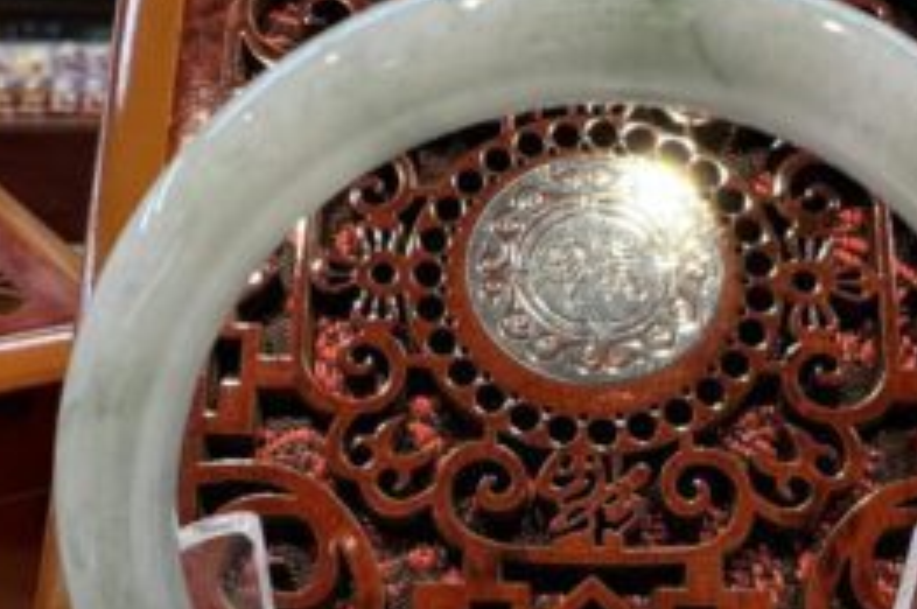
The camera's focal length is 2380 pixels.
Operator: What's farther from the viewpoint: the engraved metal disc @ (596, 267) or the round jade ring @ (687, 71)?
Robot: engraved metal disc
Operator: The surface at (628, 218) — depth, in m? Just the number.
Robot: 0.208
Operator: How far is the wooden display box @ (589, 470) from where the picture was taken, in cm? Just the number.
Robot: 20.9
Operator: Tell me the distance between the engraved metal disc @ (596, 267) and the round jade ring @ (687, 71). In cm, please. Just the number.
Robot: 5.5
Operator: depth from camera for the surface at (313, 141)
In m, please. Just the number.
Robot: 0.153
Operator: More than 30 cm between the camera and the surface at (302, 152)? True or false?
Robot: false
